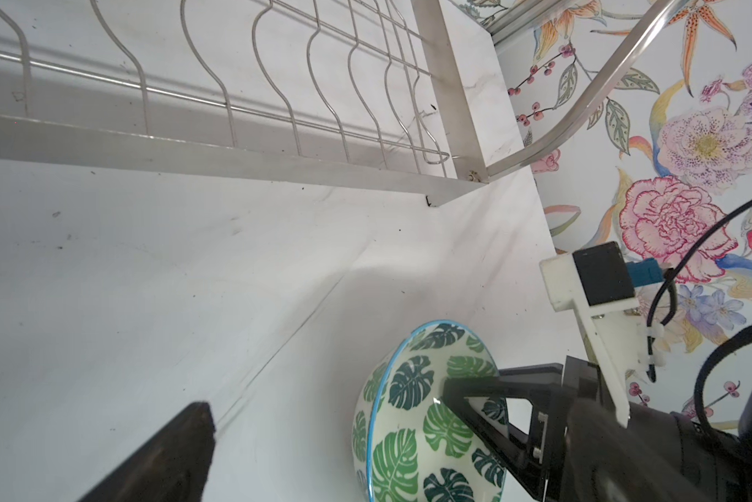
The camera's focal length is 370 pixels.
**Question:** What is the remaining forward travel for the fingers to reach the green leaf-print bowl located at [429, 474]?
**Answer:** 3.3 in from the fingertips.

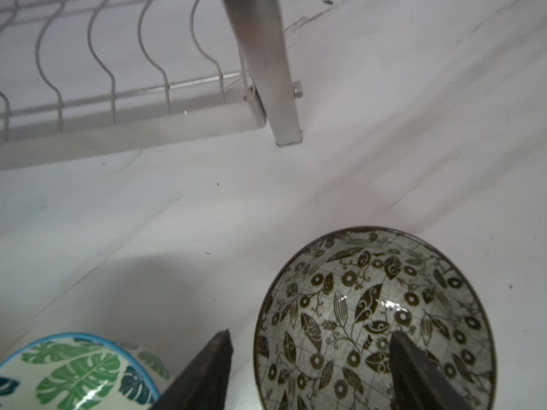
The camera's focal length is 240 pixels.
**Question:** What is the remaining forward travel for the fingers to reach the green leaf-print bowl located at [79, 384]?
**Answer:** 1.3 in from the fingertips.

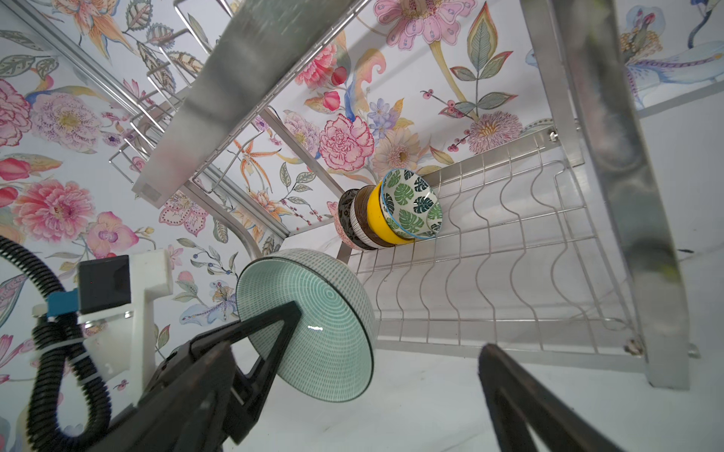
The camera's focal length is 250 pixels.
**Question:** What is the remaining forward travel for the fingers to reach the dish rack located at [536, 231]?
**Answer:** 9.2 in from the fingertips.

